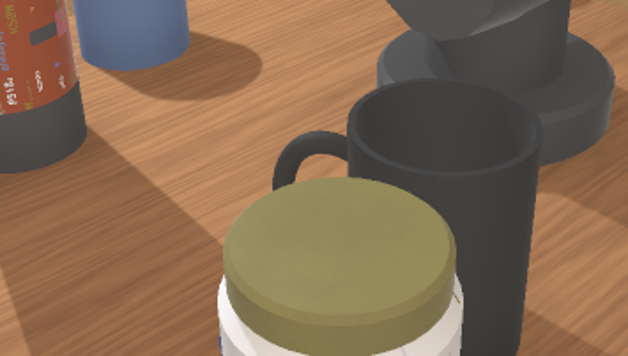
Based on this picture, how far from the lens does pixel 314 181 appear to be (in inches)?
11.27

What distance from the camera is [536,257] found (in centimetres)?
45.4

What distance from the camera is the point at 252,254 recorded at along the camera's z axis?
257 millimetres

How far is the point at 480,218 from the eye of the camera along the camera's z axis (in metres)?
0.338

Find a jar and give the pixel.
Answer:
(340, 346)

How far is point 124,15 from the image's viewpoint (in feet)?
2.002

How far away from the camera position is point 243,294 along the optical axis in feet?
0.809

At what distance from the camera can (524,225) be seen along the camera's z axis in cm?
35.6

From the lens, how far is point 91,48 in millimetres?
634
